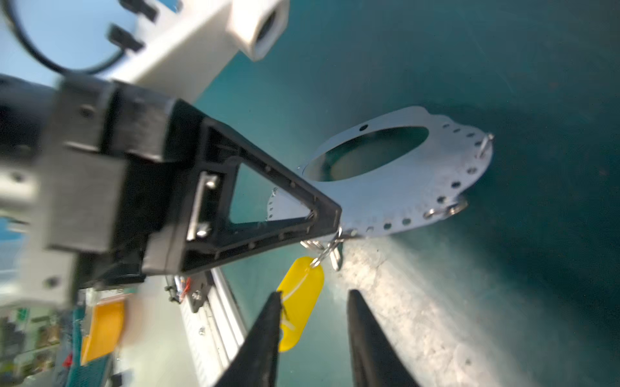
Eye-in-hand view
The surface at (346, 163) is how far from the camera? Its depth is about 21.3 centimetres.
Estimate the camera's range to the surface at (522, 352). It's 12.1 centimetres away.
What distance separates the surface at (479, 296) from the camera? 13.6 centimetres, roughly.
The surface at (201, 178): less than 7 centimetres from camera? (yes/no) no
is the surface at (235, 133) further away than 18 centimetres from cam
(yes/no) no
